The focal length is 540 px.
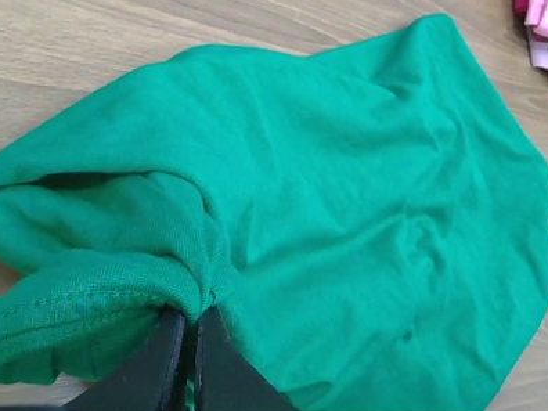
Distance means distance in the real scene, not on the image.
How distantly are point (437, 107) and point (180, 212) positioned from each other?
0.984ft

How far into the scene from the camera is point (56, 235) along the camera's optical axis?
0.628 feet

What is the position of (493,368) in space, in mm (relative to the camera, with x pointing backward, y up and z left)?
(-385, -114, -152)

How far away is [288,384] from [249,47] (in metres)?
0.19

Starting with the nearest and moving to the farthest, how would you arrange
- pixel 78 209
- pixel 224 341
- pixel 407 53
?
pixel 224 341 → pixel 78 209 → pixel 407 53

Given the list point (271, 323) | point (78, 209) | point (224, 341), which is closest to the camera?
point (224, 341)

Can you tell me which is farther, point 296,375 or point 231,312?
point 296,375

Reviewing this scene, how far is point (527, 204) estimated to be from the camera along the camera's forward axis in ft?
1.54

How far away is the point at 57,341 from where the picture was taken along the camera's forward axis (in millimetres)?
131

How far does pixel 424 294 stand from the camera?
1.201ft

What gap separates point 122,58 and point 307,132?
0.378 ft

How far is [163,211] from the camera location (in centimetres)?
17.0

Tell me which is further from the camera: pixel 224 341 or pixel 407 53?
pixel 407 53

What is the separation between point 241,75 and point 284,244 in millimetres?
95

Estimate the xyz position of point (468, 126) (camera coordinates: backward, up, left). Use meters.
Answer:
(-0.447, 0.061, -0.151)

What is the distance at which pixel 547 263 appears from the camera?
1.536 feet

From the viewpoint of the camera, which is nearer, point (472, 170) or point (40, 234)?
point (40, 234)

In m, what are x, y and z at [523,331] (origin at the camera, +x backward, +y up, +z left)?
(-0.426, -0.097, -0.189)

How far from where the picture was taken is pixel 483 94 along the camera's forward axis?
0.46 meters

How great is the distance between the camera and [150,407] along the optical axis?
0.08m

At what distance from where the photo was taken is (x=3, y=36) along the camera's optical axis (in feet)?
0.78

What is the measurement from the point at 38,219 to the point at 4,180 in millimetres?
22

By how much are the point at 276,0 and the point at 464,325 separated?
0.823 ft
